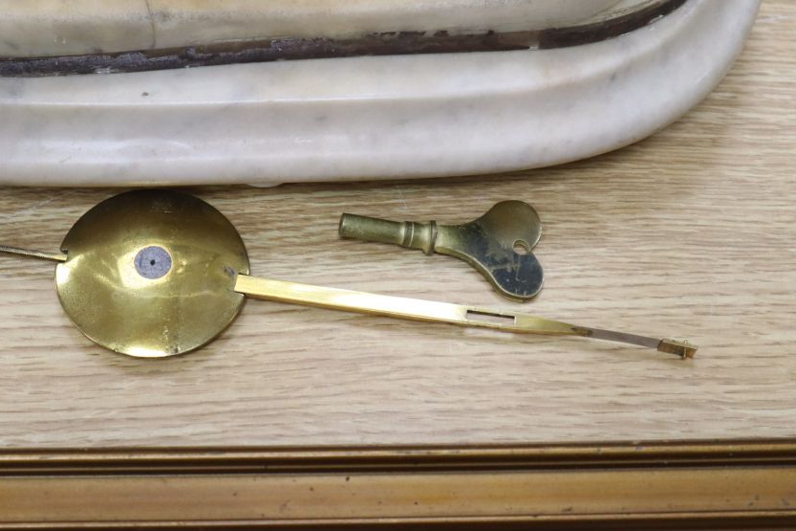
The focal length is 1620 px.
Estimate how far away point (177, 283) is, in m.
0.43
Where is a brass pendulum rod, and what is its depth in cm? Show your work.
Pixel: (441, 313)
Endpoints: (235, 286), (694, 347)
Apparent span = √((694 - 235)² + (347 - 286)²) = 463 px
Real span ≈ 12.3 cm
Depth = focal length · real span / apparent span = 1620 · 12.3 / 463 = 43.0 cm
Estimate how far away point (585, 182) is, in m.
0.46
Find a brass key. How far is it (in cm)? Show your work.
Pixel: (470, 243)
Endpoints: (342, 222), (535, 256)
Apparent span = √((535 - 342)² + (256 - 222)²) = 196 px
Real span ≈ 5.3 cm
Depth = focal length · real span / apparent span = 1620 · 5.3 / 196 = 43.8 cm
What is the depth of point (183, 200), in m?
0.45
